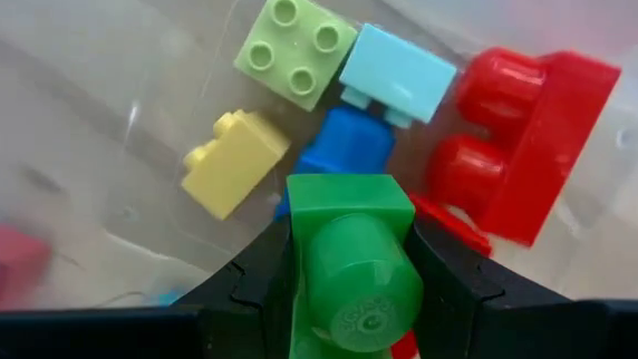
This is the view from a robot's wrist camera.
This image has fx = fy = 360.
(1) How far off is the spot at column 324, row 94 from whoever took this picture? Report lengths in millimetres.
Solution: 148 millimetres from the camera.
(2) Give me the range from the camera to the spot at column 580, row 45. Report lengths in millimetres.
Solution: 141 millimetres, roughly.
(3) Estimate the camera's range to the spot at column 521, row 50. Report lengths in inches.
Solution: Roughly 5.6 inches from the viewpoint.
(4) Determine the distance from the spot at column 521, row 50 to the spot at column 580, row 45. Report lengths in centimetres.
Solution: That's roughly 2.3 centimetres.
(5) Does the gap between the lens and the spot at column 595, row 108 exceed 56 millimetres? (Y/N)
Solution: Y
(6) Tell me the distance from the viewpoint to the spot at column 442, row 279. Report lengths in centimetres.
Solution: Close to 7.4 centimetres.
